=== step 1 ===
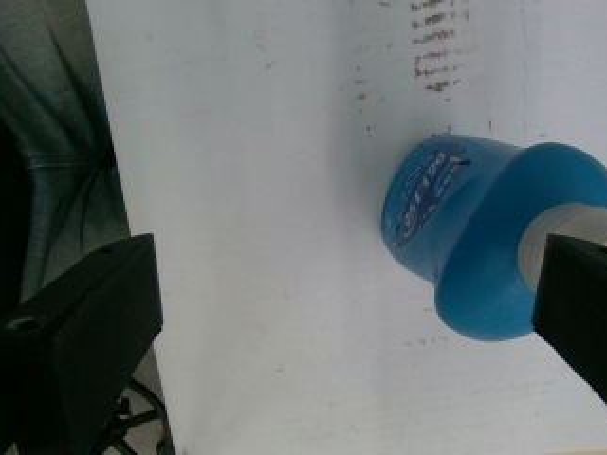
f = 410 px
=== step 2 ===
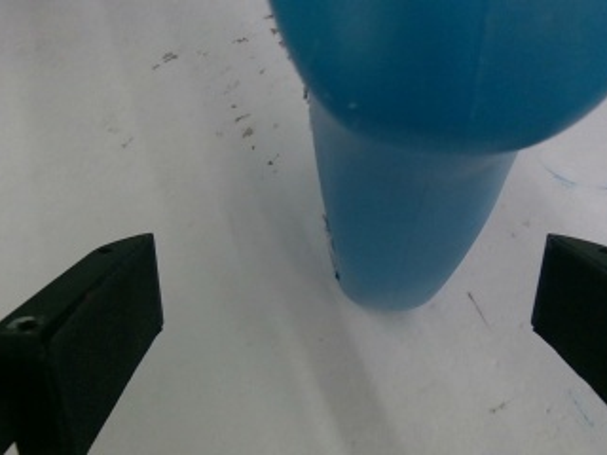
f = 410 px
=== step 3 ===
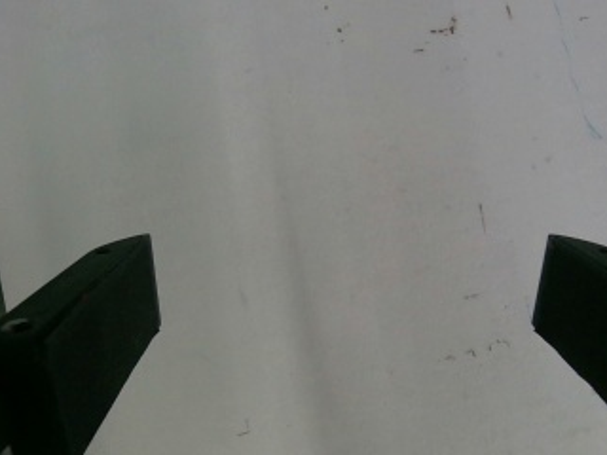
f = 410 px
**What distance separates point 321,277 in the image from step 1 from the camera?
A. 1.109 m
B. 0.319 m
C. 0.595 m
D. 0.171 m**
B

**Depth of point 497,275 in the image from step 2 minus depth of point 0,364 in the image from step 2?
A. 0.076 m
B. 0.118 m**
B

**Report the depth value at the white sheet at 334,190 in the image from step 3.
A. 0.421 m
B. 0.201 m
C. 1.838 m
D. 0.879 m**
B

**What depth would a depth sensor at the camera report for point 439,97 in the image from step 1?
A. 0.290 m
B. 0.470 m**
A

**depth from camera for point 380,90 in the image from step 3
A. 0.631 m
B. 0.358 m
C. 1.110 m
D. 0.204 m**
D

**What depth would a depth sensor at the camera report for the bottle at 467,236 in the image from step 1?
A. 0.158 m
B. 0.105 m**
A

